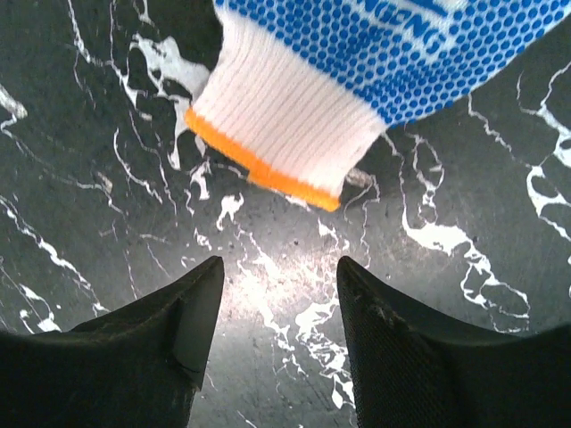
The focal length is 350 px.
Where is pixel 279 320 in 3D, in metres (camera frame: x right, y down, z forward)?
(-0.004, 0.059, 0.202)

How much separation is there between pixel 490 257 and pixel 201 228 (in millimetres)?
145

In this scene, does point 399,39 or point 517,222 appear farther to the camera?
point 517,222

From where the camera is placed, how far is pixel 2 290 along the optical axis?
21.8cm

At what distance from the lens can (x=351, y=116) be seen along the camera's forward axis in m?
0.140

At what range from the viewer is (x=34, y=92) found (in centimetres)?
16.2

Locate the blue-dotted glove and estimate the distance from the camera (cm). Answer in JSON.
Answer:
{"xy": [401, 53], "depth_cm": 12.6}

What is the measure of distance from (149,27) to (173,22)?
0.036 feet

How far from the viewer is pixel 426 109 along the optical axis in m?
0.141

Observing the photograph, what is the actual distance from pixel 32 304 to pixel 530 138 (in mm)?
289

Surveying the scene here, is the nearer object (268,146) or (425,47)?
(425,47)

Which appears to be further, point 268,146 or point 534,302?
point 534,302

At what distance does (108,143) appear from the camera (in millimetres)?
169

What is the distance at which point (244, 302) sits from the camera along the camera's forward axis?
20.0 cm

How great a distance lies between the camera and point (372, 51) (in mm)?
127

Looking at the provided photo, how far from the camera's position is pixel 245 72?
13.9 cm

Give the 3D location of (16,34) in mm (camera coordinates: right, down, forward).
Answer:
(-119, -81, 152)

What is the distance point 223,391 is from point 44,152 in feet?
0.590
